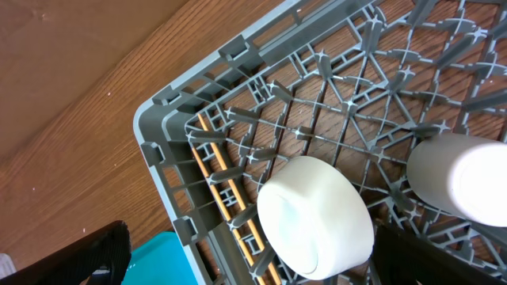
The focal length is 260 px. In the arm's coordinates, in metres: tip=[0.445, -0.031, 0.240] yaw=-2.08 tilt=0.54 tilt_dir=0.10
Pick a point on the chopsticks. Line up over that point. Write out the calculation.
Chopsticks: at (236, 191)
Going straight down, the gripper lands at: (301, 183)
Gap right in the picture ≈ -0.095 m
Gap up in the picture ≈ -0.028 m
Picture right, in the arm's axes = (cos(yaw), sin(yaw)) = (cos(-2.08), sin(-2.08)) = (-0.487, -0.873)
Picture up, in the arm's axes = (-sin(yaw), cos(yaw)) = (0.873, -0.487)
Move = gap right × picture right + gap up × picture up = -0.095 × (-0.487, -0.873) + (-0.028) × (0.873, -0.487) = (0.022, 0.097) m
Goal = tip + move = (0.445, -0.031) + (0.022, 0.097) = (0.467, 0.066) m
Length of the move = √(0.022² + 0.097²) = 0.099 m
Lined up already (within 0.02 m)? 0.099 ≥ 0.02, so no
